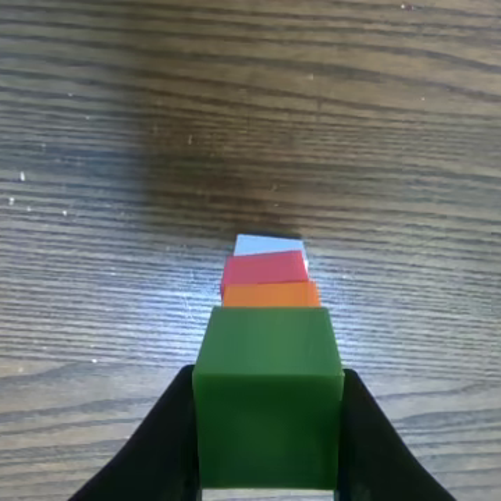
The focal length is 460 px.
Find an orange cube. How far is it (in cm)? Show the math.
Position in the image: (294, 294)
Endpoints: (224, 294), (317, 294)
Size in the image = 317 − 224 = 93 px
Actual size ≈ 2.5 cm
Depth = focal length × actual size ÷ size in the image = 460 × 2.5 ÷ 93 = 12.4 cm
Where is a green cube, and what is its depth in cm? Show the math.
Position in the image: (266, 368)
Endpoints: (195, 398), (340, 398)
Size in the image = 340 − 195 = 145 px
Actual size ≈ 2.5 cm
Depth = focal length × actual size ÷ size in the image = 460 × 2.5 ÷ 145 = 7.9 cm
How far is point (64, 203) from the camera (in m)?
0.176
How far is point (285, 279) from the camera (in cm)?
12.7
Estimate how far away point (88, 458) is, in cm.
21.2
